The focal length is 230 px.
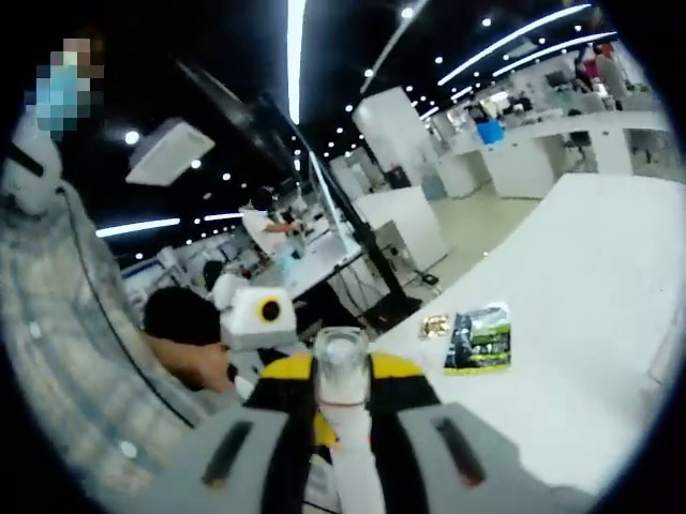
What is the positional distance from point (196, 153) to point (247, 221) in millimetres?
1288

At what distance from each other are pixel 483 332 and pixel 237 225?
582.9 cm

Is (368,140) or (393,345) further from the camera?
(368,140)

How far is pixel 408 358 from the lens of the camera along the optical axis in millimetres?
382

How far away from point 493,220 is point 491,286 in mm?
2177

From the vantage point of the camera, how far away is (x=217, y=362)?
0.20 meters

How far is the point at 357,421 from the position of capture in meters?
0.30

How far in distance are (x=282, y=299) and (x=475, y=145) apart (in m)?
3.17

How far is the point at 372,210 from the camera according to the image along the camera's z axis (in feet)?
6.75

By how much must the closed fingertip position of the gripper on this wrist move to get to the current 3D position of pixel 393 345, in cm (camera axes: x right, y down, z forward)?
(9.6, 13.4, 30.9)

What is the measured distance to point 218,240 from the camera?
16.528 feet

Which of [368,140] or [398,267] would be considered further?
[368,140]

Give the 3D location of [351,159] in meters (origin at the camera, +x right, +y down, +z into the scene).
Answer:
(0.195, -2.323, 5.070)

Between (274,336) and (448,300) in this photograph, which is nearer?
(274,336)

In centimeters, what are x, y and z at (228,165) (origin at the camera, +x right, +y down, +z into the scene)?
(-217.9, -171.9, 365.3)

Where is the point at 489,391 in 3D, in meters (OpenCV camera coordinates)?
(0.210, 0.196, 0.226)

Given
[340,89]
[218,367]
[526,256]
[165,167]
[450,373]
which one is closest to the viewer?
[218,367]

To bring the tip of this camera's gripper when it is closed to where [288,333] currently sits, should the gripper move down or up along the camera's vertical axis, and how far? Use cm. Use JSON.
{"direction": "down", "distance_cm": 2.6}

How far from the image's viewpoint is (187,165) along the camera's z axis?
222.2 centimetres

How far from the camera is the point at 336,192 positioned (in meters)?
0.66

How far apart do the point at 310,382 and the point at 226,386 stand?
194 millimetres

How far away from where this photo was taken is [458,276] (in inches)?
65.28

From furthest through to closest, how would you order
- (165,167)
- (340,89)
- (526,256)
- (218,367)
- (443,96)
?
(443,96) > (340,89) > (165,167) > (526,256) > (218,367)

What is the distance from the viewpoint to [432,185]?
12.566 feet

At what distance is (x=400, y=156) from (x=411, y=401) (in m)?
4.43

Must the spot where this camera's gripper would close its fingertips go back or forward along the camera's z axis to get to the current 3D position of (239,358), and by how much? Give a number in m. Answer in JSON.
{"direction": "forward", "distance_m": 0.052}

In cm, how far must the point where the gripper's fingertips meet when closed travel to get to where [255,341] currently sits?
12.1
